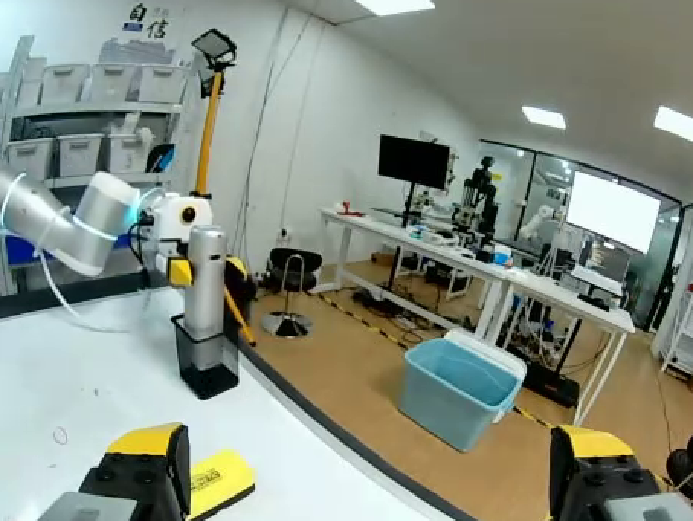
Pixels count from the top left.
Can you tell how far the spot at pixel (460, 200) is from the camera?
5.12 m
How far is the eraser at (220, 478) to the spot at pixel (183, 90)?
2.05 m
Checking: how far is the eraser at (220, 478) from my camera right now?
0.24 m
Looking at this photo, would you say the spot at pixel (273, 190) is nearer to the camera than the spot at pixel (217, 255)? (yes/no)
no
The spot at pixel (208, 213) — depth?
0.44 m
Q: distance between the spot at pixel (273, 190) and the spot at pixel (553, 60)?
3.05 m
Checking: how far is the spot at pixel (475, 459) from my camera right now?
1.22 m
